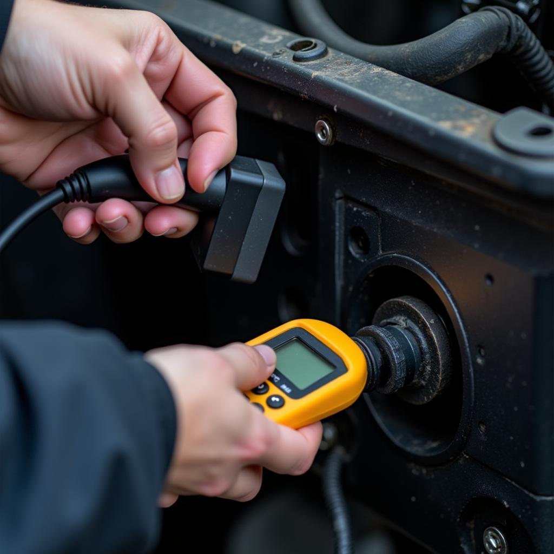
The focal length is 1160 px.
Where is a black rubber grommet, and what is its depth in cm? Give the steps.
Position in the image: (388, 358)
Edges: (376, 326), (397, 389)
Span in the image = √((397 − 376)² + (389 − 326)²) = 66 px
True span ≈ 3.6 cm
Depth = focal length × true span / span in the image = 1160 × 3.6 / 66 = 63.3 cm
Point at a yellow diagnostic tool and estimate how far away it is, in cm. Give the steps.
Position in the image: (309, 373)
Edges: (263, 412), (350, 338)
Span in the image = √((350 − 263)² + (412 − 338)²) = 114 px
True span ≈ 6.0 cm
Depth = focal length × true span / span in the image = 1160 × 6.0 / 114 = 61.1 cm
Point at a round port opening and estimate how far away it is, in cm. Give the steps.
Position in the image: (443, 410)
Edges: (391, 255), (440, 461)
Span in the image = √((440 − 391)² + (461 − 255)²) = 212 px
True span ≈ 12.0 cm
Depth = focal length × true span / span in the image = 1160 × 12.0 / 212 = 65.7 cm
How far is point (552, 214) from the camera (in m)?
0.522
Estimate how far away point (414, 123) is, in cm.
56.4
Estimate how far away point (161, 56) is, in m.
0.675
